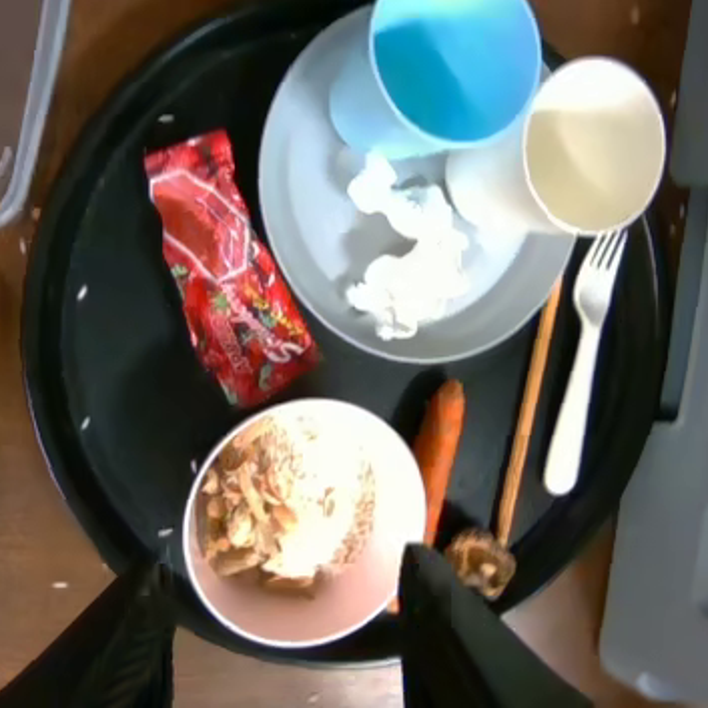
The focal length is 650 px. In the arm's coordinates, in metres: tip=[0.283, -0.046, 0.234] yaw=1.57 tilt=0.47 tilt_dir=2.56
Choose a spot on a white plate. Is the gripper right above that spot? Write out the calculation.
White plate: at (327, 239)
Spot straight below the gripper: (159, 384)
Offset right in the image ~ 0.087 m
Offset up in the image ~ 0.074 m
Image right, in the arm's axes = (cos(yaw), sin(yaw)) = (cos(1.57), sin(1.57)) = (0.001, 1.000)
Image up, in the arm's axes = (-sin(yaw), cos(yaw)) = (-1.000, 0.001)
Move = offset right * image right + offset up * image up = 0.087 * (0.001, 1.000) + 0.074 * (-1.000, 0.001) = (-0.074, 0.087) m
Goal = tip + move = (0.283, -0.046) + (-0.074, 0.087) = (0.209, 0.041) m
Distance to move = sqrt((-0.074)**2 + 0.087**2) = 0.114 m
Lined up (within 0.02 m)? 0.114 >= 0.02, so no
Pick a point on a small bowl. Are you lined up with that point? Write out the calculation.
Small bowl: at (283, 620)
Spot straight below the gripper: (159, 384)
Offset right in the image ~ 0.056 m
Offset up in the image ~ -0.113 m
Image right, in the arm's axes = (cos(yaw), sin(yaw)) = (cos(1.57), sin(1.57)) = (0.001, 1.000)
Image up, in the arm's axes = (-sin(yaw), cos(yaw)) = (-1.000, 0.001)
Move = offset right * image right + offset up * image up = 0.056 * (0.001, 1.000) + (-0.113) * (-1.000, 0.001) = (0.113, 0.056) m
Goal = tip + move = (0.283, -0.046) + (0.113, 0.056) = (0.396, 0.010) m
Distance to move = sqrt(0.113**2 + 0.056**2) = 0.126 m
Lined up (within 0.02 m)? 0.126 >= 0.02, so no
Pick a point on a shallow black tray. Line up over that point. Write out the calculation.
Shallow black tray: at (133, 414)
Spot straight below the gripper: (159, 384)
Offset right in the image ~ -0.013 m
Offset up in the image ~ -0.015 m
Image right, in the arm's axes = (cos(yaw), sin(yaw)) = (cos(1.57), sin(1.57)) = (0.001, 1.000)
Image up, in the arm's axes = (-sin(yaw), cos(yaw)) = (-1.000, 0.001)
Move = offset right * image right + offset up * image up = -0.013 * (0.001, 1.000) + (-0.015) * (-1.000, 0.001) = (0.015, -0.013) m
Goal = tip + move = (0.283, -0.046) + (0.015, -0.013) = (0.298, -0.059) m
Distance to move = sqrt(0.015**2 + (-0.013)**2) = 0.01985 m
Lined up before the move (within 0.02 m)? 0.01985 < 0.02, so yes
